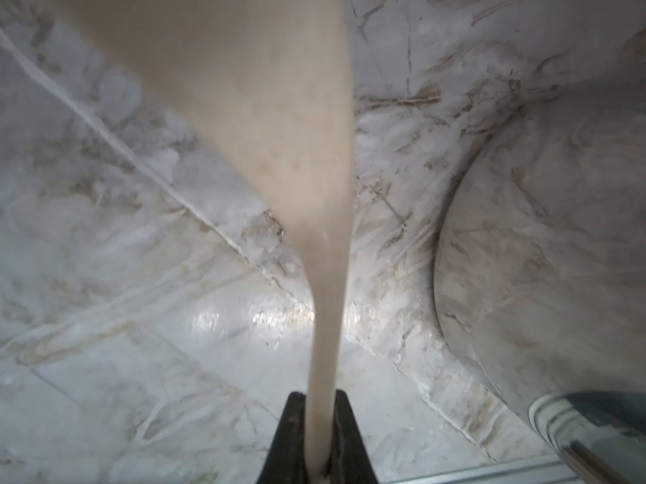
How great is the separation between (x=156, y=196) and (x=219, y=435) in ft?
0.592

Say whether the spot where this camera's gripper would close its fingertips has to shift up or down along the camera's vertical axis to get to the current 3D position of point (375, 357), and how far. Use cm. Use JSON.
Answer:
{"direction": "down", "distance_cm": 3.9}

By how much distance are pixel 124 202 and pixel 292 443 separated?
166mm

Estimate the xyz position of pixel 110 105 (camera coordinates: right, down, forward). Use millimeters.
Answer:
(-120, -72, 154)

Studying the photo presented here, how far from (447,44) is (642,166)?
12.8 centimetres

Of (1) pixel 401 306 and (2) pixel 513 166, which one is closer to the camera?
(2) pixel 513 166

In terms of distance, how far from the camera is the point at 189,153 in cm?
16.7

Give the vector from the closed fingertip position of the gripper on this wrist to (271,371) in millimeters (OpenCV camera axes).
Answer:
(-39, 43, 118)

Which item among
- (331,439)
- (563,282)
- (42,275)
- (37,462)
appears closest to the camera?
(331,439)

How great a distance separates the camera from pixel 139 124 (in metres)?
0.159

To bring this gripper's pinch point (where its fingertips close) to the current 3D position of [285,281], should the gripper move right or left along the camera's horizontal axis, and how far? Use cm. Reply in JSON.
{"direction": "left", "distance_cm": 2.6}

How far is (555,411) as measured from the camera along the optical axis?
141mm

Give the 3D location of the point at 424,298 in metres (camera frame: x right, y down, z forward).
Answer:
(0.084, 0.045, 0.226)

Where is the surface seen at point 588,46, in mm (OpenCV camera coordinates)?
(196, -136, 209)

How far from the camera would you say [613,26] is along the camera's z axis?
0.689 ft

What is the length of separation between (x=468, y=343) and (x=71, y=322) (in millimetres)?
270

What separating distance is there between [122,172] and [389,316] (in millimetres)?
208

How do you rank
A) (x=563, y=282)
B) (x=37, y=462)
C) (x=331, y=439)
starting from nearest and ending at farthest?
(x=331, y=439)
(x=563, y=282)
(x=37, y=462)

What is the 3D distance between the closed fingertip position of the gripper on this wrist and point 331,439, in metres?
0.021

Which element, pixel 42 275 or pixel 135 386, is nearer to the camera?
pixel 42 275

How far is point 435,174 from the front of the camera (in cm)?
20.5

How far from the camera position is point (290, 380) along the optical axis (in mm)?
216

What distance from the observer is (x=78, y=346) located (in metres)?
0.177

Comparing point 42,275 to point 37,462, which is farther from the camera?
point 37,462

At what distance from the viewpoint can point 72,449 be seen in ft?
0.624

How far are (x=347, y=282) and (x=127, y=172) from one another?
159 mm

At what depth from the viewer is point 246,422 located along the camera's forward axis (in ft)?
0.708
